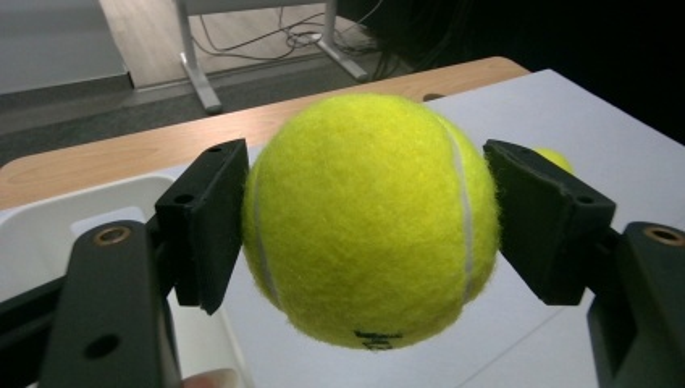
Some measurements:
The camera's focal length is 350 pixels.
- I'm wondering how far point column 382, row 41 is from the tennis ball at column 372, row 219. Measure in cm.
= 235.8
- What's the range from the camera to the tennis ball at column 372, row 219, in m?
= 0.061
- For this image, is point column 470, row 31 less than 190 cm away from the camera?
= Yes
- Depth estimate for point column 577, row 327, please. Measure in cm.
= 28.8
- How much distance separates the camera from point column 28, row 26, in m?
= 1.337
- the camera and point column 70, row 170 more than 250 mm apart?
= Yes
